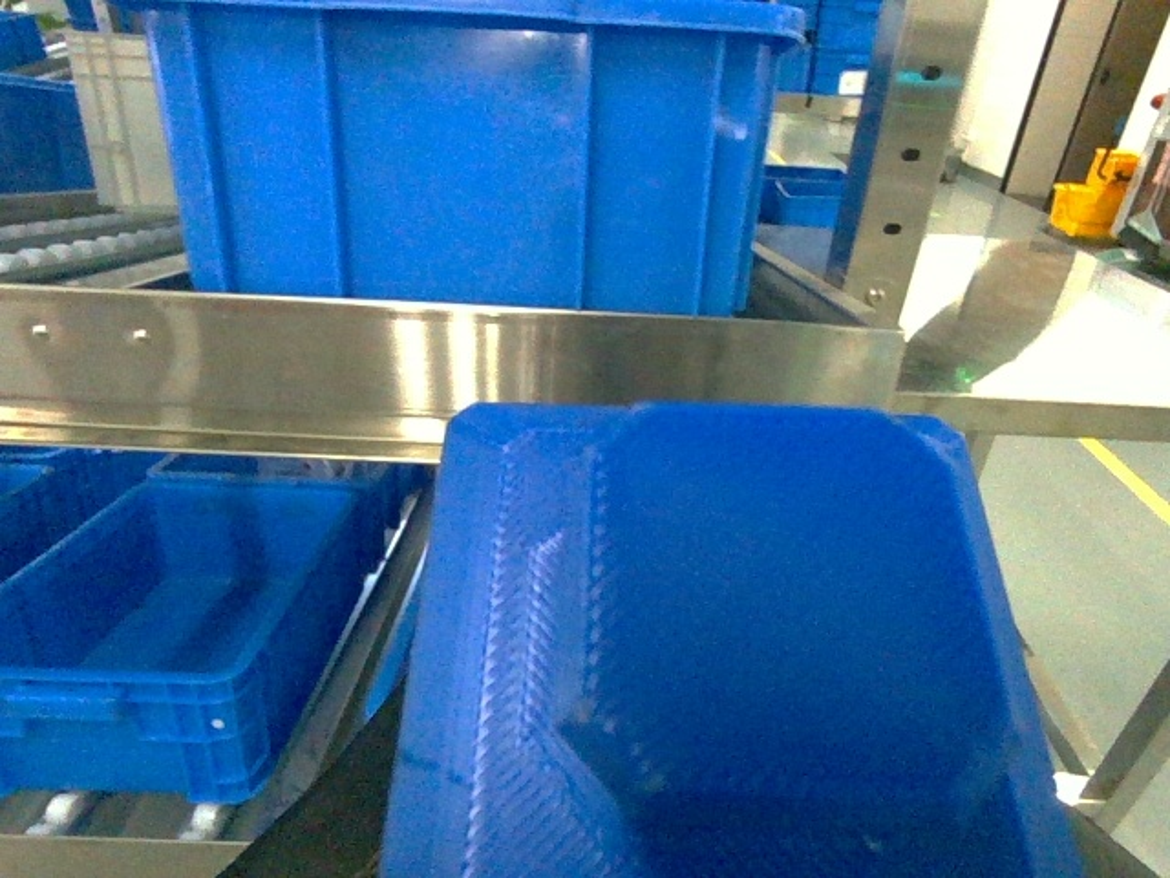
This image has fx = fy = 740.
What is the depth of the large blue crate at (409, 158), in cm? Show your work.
Actual size ≈ 31.6 cm
Edge pixels: (170, 158), (763, 158)
Size in the image = 763 - 170 = 593 px
Distance = focal length × actual size / size in the image = 740 × 31.6 / 593 = 39.4 cm
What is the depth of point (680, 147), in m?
0.383
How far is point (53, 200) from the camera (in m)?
1.004
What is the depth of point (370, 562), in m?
1.110
